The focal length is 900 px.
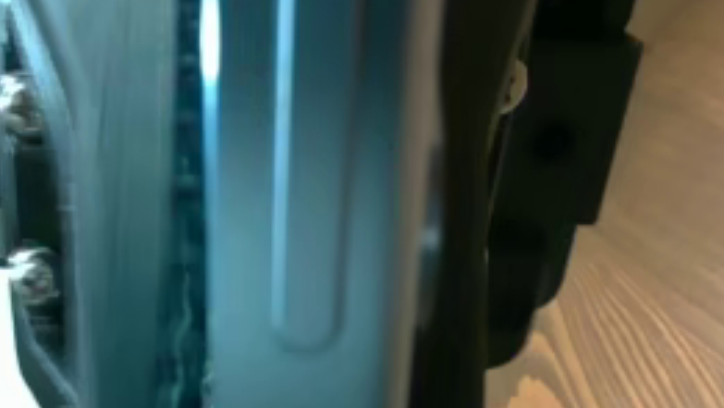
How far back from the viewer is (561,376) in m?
0.639

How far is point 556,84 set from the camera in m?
0.132

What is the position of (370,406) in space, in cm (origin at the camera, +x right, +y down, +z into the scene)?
(0.0, 1.3, 5.9)

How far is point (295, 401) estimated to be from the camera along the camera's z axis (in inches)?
2.29

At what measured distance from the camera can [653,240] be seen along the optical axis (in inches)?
25.02

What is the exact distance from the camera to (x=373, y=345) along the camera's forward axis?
59 millimetres

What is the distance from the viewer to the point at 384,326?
59mm

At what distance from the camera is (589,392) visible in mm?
596

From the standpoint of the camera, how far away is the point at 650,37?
830mm

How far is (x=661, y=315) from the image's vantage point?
1.890 feet
